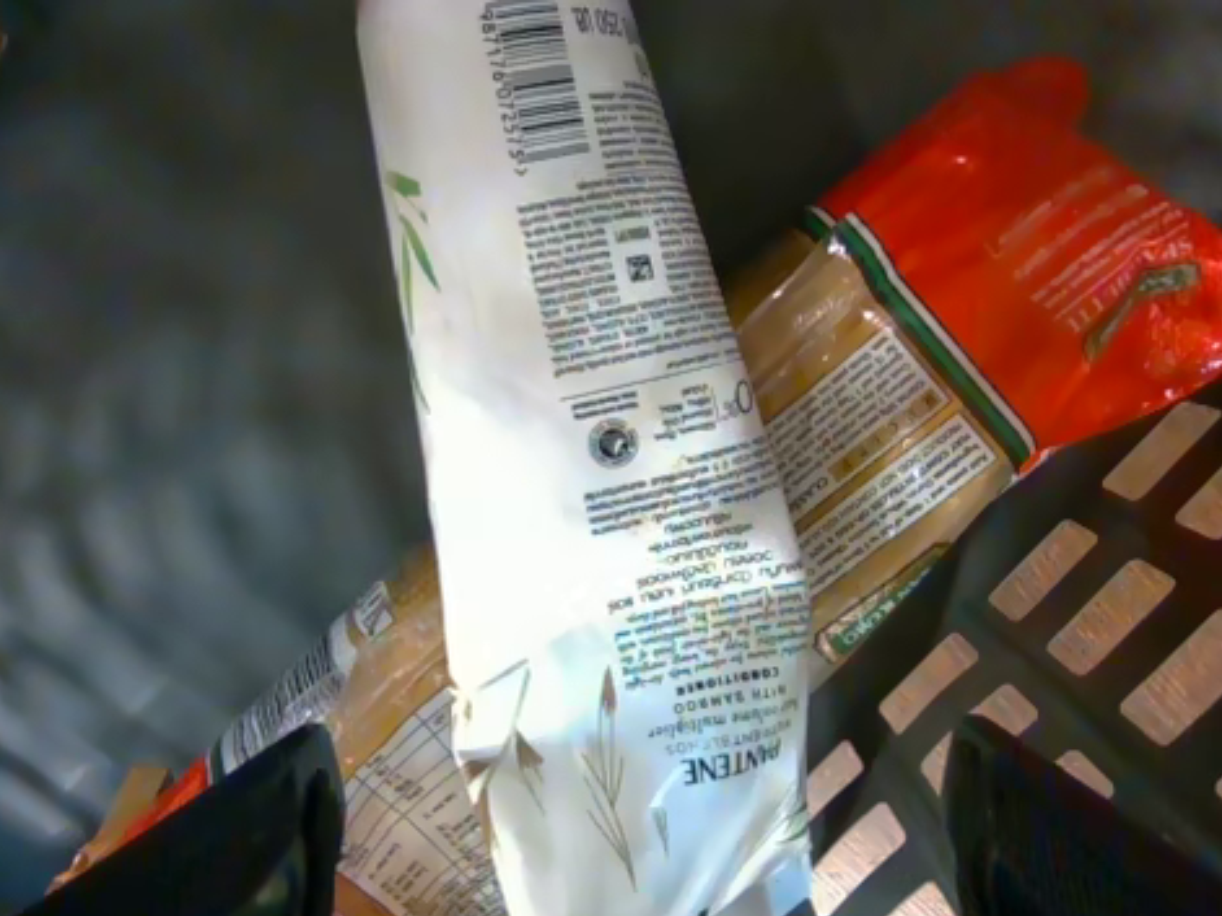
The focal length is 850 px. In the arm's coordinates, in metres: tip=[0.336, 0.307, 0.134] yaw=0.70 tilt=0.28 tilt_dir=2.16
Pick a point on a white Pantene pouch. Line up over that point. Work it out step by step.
White Pantene pouch: at (621, 566)
Going straight down, the gripper lands at: (634, 609)
Error right in the picture ≈ -0.002 m
Error up in the picture ≈ 0.007 m
Picture right, in the arm's axes = (cos(yaw), sin(yaw)) = (cos(0.70), sin(0.70)) = (0.765, 0.644)
Picture up, in the arm's axes = (-sin(yaw), cos(yaw)) = (-0.644, 0.765)
Move = error right * picture right + error up * picture up = -0.002 * (0.765, 0.644) + 0.007 * (-0.644, 0.765) = (-0.006, 0.004) m
Goal = tip + move = (0.336, 0.307) + (-0.006, 0.004) = (0.330, 0.311) m
Distance to move = sqrt((-0.006)^2 + 0.004^2) = 0.007 m
Lined up before moving (within 0.02 m)? 0.007 < 0.02, so yes
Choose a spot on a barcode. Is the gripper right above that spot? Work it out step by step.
Barcode: at (533, 55)
Going straight down, the gripper lands at: (634, 609)
Error right in the picture ≈ -0.016 m
Error up in the picture ≈ 0.091 m
Picture right, in the arm's axes = (cos(yaw), sin(yaw)) = (cos(0.70), sin(0.70)) = (0.765, 0.644)
Picture up, in the arm's axes = (-sin(yaw), cos(yaw)) = (-0.644, 0.765)
Move = error right * picture right + error up * picture up = -0.016 * (0.765, 0.644) + 0.091 * (-0.644, 0.765) = (-0.071, 0.059) m
Goal = tip + move = (0.336, 0.307) + (-0.071, 0.059) = (0.265, 0.366) m
Distance to move = sqrt((-0.071)^2 + 0.059^2) = 0.092 m
Lined up (within 0.02 m)? 0.092 >= 0.02, so no
